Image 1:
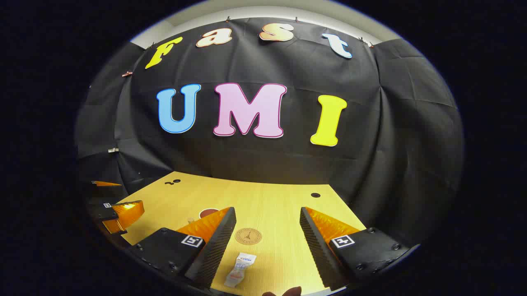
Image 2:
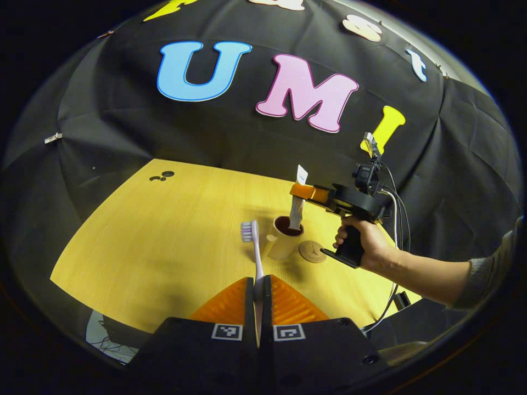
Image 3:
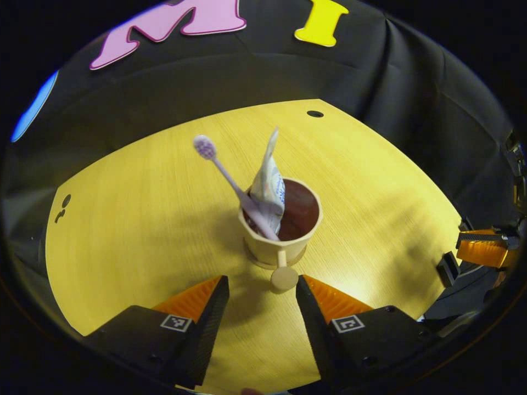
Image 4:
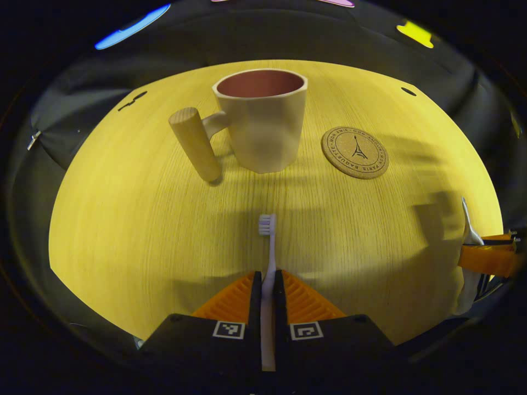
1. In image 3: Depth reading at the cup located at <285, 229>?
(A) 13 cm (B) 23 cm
(B) 23 cm
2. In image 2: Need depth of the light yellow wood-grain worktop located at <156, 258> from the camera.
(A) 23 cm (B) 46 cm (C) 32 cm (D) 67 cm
(C) 32 cm
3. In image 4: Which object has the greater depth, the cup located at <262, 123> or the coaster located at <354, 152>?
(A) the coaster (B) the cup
(A) the coaster
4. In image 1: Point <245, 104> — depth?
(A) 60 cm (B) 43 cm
(A) 60 cm
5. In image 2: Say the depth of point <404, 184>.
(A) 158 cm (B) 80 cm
(B) 80 cm
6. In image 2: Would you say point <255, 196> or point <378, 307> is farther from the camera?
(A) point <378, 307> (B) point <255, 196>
(B) point <255, 196>
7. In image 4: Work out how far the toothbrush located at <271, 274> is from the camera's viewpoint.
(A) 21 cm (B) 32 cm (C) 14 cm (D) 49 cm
(C) 14 cm
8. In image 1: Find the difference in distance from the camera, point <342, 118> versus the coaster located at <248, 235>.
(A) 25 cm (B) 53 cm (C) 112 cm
(A) 25 cm
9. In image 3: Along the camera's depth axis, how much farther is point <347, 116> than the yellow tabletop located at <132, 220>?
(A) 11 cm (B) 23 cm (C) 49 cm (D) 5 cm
(B) 23 cm
